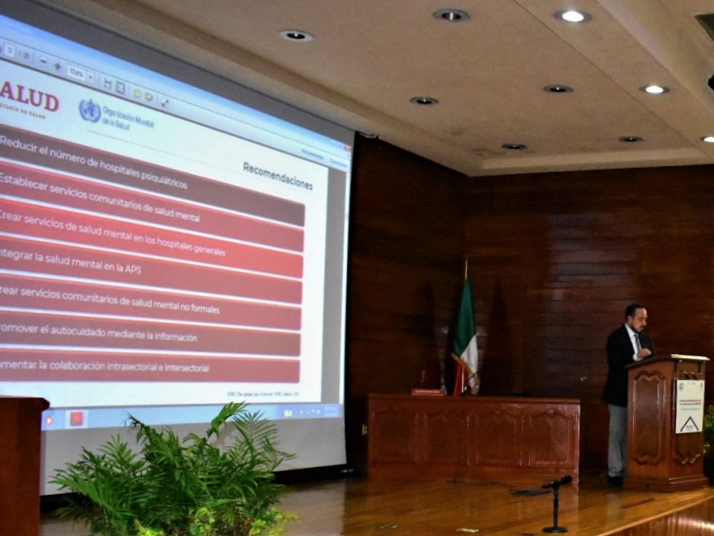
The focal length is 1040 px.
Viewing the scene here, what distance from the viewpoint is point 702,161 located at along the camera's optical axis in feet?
29.9

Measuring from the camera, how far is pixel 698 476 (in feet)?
25.0

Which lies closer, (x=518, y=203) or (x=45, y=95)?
(x=45, y=95)

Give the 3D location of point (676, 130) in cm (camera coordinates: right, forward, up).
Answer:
(251, 817, 108)

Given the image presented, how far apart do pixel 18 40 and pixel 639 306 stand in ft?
15.1

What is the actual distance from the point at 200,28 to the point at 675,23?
123 inches

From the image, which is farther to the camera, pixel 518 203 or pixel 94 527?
pixel 518 203

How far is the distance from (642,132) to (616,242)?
52.6 inches

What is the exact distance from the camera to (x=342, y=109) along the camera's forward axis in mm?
7558

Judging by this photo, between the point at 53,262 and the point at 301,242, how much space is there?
2322 mm

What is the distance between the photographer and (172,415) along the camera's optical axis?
20.5 ft

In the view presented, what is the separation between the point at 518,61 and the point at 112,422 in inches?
131

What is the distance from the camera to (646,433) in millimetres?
7281

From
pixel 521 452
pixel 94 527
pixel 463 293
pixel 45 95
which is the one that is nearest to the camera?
pixel 94 527

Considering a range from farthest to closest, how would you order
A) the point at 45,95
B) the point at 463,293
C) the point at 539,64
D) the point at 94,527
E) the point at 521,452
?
the point at 463,293
the point at 521,452
the point at 539,64
the point at 45,95
the point at 94,527

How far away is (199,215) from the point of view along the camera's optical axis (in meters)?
6.47

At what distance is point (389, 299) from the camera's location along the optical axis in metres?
8.71

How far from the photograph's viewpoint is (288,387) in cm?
728

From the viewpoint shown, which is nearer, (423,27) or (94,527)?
(94,527)

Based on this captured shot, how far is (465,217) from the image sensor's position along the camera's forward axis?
32.8 ft

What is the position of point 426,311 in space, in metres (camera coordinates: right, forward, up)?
(0.62, 9.27, -0.39)

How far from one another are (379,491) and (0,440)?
4.83m

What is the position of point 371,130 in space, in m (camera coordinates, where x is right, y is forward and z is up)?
(0.11, 8.18, 1.08)
